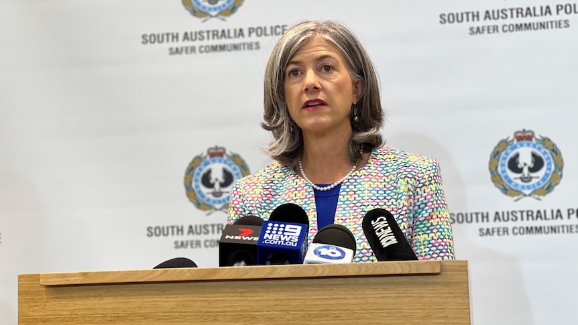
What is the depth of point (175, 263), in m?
2.486
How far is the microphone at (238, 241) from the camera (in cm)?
243.1
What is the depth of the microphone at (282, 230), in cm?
238.7
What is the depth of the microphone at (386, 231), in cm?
240.9
